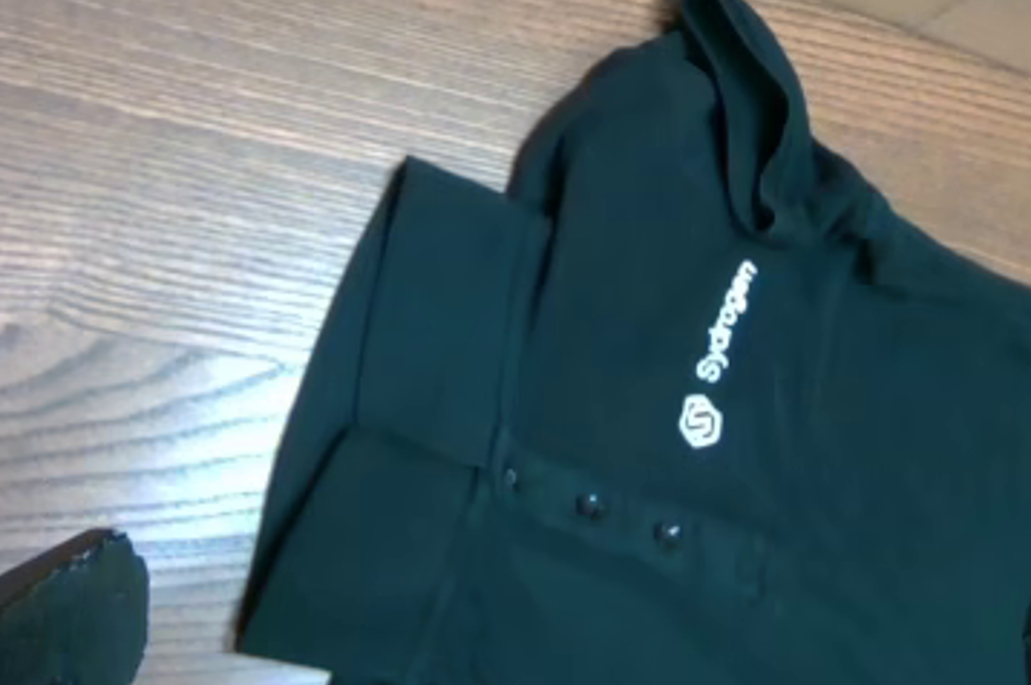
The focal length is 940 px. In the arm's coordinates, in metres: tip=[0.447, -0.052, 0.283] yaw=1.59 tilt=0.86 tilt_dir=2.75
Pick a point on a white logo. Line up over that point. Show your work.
White logo: pixel (701, 421)
Spot straight below the gripper: (261, 557)
Offset right in the picture: about 0.188 m
Offset up in the picture: about 0.062 m
Picture right, in the arm's axes = (cos(yaw), sin(yaw)) = (cos(1.59), sin(1.59)) = (-0.019, 1.000)
Picture up, in the arm's axes = (-sin(yaw), cos(yaw)) = (-1.000, -0.019)
Move = offset right * picture right + offset up * picture up = 0.188 * (-0.019, 1.000) + 0.062 * (-1.000, -0.019) = (-0.066, 0.187) m
Target = tip + move = (0.447, -0.052) + (-0.066, 0.187) = (0.381, 0.135) m
Distance to move = sqrt((-0.066)^2 + 0.187^2) = 0.198 m
Lined up before moving (within 0.02 m)? 0.198 >= 0.02, so no
